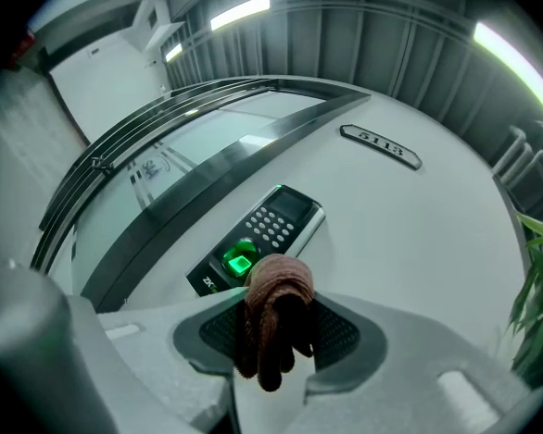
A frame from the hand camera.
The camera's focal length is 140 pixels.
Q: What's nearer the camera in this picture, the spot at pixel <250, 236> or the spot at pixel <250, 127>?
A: spot at pixel <250, 236>
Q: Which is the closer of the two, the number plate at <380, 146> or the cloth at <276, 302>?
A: cloth
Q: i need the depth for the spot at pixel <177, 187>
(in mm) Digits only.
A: 221
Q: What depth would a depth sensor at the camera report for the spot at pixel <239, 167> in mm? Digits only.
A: 239
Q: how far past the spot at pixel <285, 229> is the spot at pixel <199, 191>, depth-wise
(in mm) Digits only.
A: 47
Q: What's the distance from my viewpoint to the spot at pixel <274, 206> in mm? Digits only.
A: 181
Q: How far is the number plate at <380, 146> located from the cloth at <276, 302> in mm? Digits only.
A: 454
